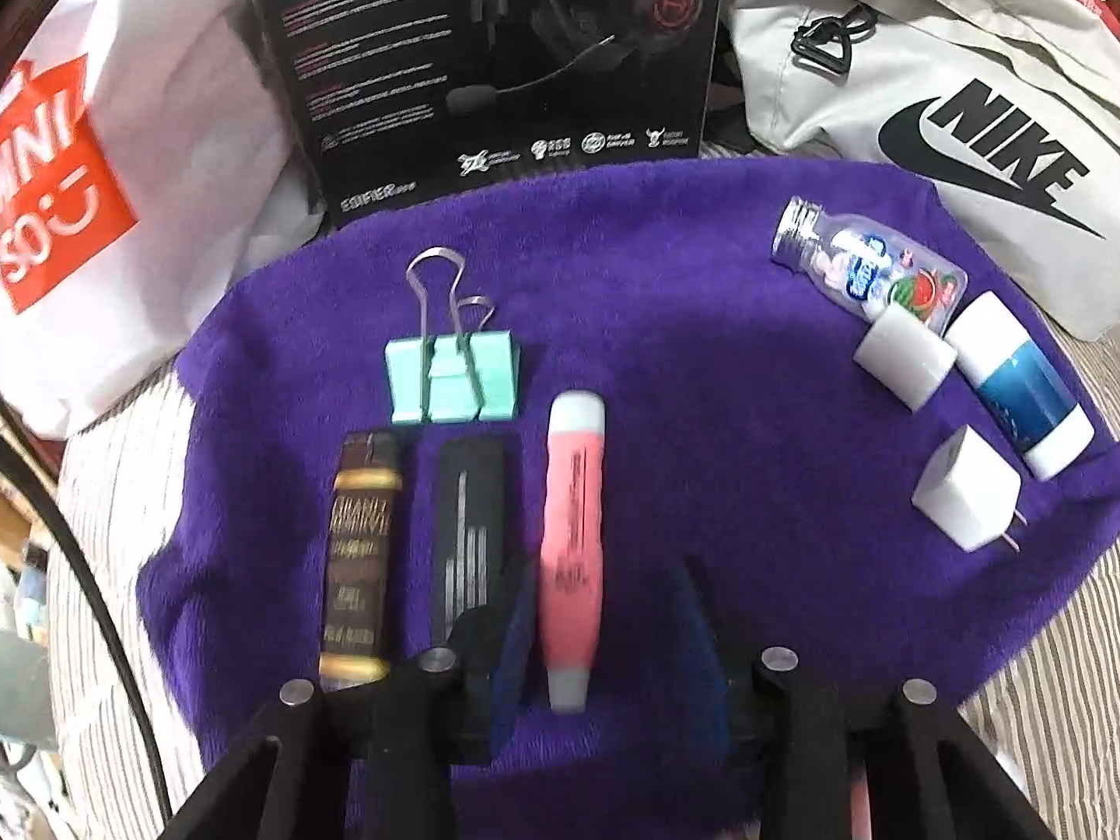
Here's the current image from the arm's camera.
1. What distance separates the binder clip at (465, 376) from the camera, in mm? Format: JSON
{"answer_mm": 143}
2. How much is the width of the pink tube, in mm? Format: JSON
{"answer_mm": 16}
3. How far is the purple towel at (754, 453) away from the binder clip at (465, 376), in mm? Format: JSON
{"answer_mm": 94}
